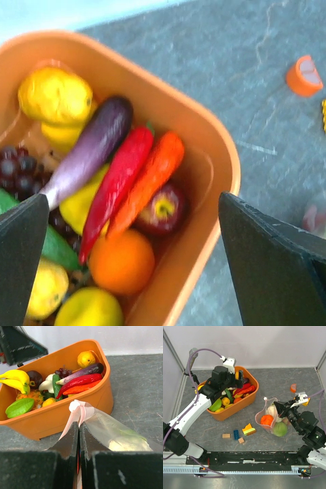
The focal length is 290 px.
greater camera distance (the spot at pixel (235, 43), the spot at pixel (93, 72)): the spot at pixel (235, 43)
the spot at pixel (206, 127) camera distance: 30.2 cm
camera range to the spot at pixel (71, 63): 32.7 cm
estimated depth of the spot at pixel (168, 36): 53.1 cm
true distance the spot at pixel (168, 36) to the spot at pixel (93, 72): 25.4 cm
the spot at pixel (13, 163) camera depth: 30.2 cm
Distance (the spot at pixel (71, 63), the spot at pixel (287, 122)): 37.4 cm
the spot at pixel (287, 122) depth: 52.2 cm
